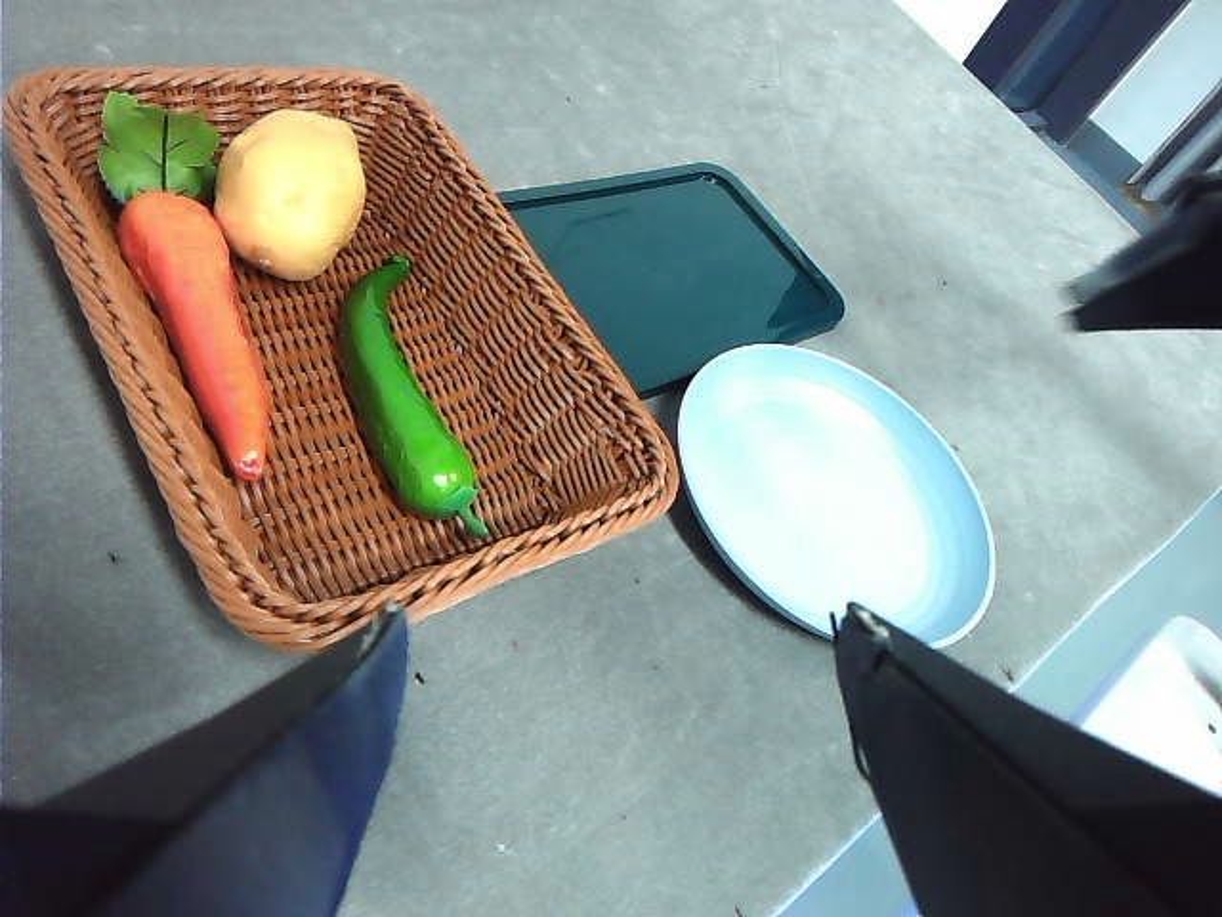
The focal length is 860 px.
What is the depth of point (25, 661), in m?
0.30
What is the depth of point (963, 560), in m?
0.49
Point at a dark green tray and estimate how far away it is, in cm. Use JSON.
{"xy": [669, 268], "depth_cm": 56.2}
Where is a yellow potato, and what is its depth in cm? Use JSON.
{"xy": [293, 191], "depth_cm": 38.3}
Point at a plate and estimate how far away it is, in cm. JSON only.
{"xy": [841, 488], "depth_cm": 50.8}
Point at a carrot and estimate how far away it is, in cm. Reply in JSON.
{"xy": [193, 325], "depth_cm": 35.2}
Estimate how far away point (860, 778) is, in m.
0.40
